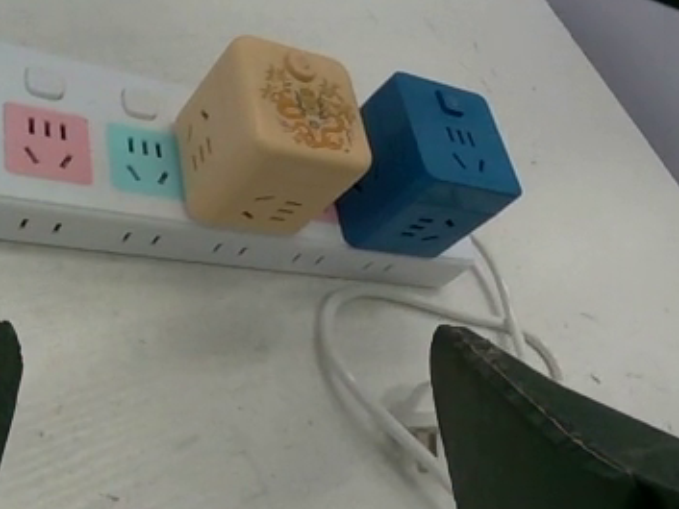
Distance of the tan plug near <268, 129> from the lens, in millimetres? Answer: ~272 millimetres
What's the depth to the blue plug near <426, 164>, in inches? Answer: ~12.6 inches
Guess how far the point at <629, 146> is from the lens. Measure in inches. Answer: ~26.4 inches
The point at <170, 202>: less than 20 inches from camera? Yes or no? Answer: yes
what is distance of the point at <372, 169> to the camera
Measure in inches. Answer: ~13.5 inches
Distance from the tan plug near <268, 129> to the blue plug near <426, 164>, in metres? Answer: ~0.078 metres
